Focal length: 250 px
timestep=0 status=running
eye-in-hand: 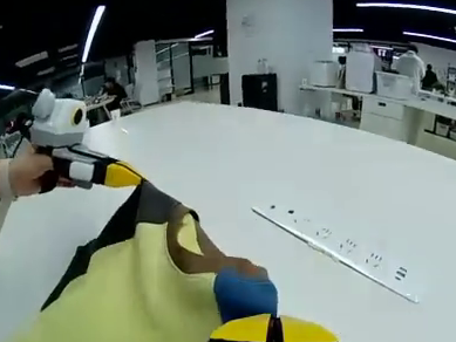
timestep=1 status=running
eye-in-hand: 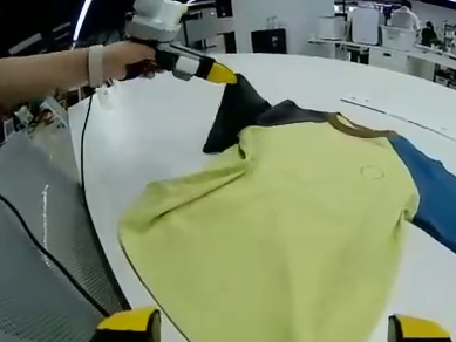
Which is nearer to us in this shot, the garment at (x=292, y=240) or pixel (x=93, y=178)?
the garment at (x=292, y=240)
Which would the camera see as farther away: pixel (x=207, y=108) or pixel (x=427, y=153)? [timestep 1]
pixel (x=207, y=108)
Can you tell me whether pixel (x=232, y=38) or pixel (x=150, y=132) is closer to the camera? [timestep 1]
pixel (x=150, y=132)
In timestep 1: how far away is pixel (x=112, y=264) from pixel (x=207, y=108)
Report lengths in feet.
1.5 feet
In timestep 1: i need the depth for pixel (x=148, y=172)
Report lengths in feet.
1.3 feet
